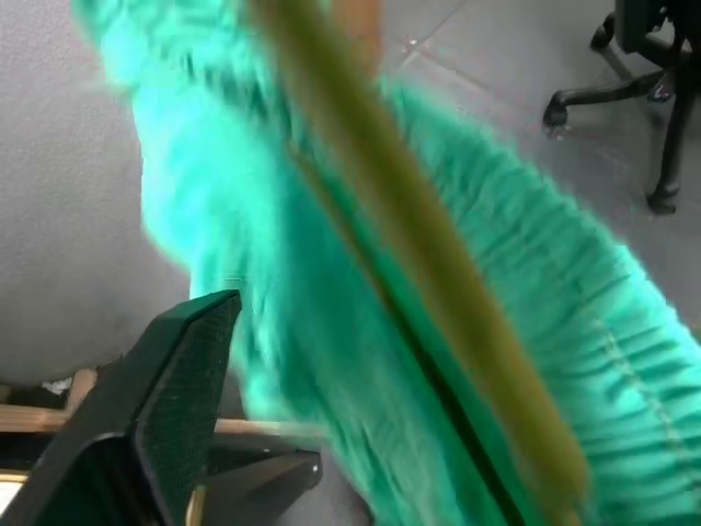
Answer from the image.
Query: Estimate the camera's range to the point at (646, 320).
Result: 95 mm
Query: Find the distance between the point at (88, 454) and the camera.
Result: 54 mm
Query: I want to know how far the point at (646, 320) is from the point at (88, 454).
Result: 108 mm
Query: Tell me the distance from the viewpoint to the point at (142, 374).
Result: 68 mm
